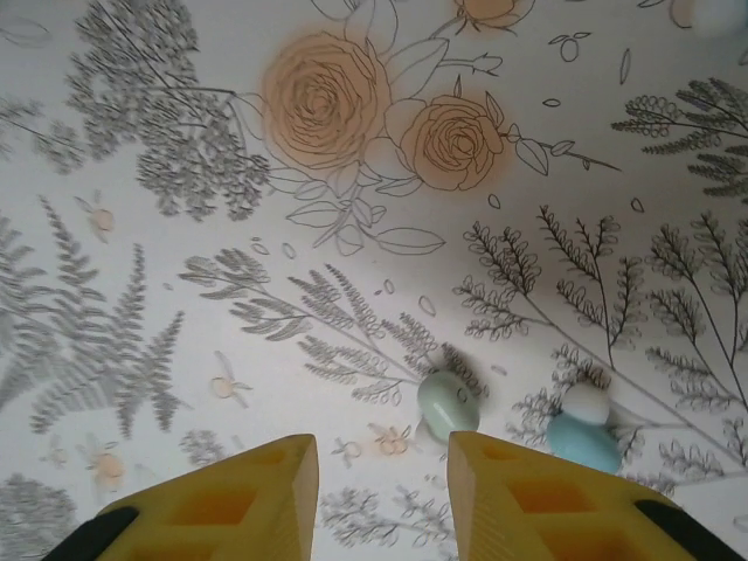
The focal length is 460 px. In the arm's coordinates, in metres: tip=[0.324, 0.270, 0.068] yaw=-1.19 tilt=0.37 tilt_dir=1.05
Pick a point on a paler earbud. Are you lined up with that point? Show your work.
Paler earbud: pixel (448, 403)
Going straight down, the gripper lands at: (420, 367)
Offset right in the picture ≈ 0.009 m
Offset up in the picture ≈ -0.006 m
Picture right, in the arm's axes = (cos(yaw), sin(yaw)) = (cos(-1.19), sin(-1.19)) = (0.372, -0.928)
Picture up, in the arm's axes = (-sin(yaw), cos(yaw)) = (0.928, 0.372)
Move = offset right × picture right + offset up × picture up = 0.009 × (0.372, -0.928) + (-0.006) × (0.928, 0.372) = (-0.002, -0.011) m
Goal = tip + move = (0.324, 0.270) + (-0.002, -0.011) = (0.322, 0.259) m
Distance to move = √((-0.002)² + (-0.011)²) = 0.011 m
Lined up (within 0.02 m)? 0.011 < 0.02, so yes
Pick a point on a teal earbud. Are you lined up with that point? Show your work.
Teal earbud: pixel (582, 435)
Going straight down, the gripper lands at: (420, 367)
Offset right in the picture ≈ 0.047 m
Offset up in the picture ≈ -0.014 m
Picture right, in the arm's axes = (cos(yaw), sin(yaw)) = (cos(-1.19), sin(-1.19)) = (0.372, -0.928)
Picture up, in the arm's axes = (-sin(yaw), cos(yaw)) = (0.928, 0.372)
Move = offset right × picture right + offset up × picture up = 0.047 × (0.372, -0.928) + (-0.014) × (0.928, 0.372) = (0.004, -0.049) m
Goal = tip + move = (0.324, 0.270) + (0.004, -0.049) = (0.328, 0.221) m
Distance to move = √(0.004² + (-0.049)²) = 0.049 m
Lined up (within 0.02 m)? 0.049 ≥ 0.02, so no
